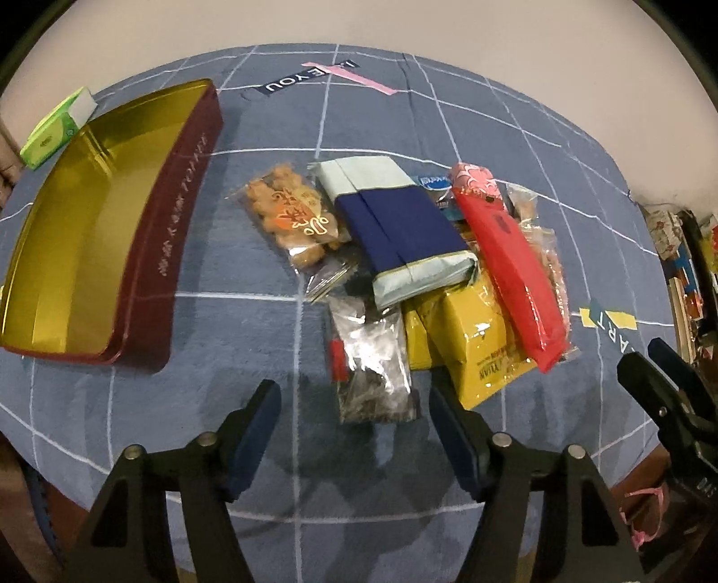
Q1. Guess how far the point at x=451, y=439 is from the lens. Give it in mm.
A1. 81

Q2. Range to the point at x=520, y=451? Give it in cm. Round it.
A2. 6

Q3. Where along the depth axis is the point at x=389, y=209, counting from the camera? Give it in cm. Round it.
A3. 14

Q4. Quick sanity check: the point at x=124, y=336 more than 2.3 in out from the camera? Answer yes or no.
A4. Yes

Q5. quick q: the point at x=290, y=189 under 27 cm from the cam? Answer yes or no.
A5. Yes

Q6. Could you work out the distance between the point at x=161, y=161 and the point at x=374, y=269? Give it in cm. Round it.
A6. 22

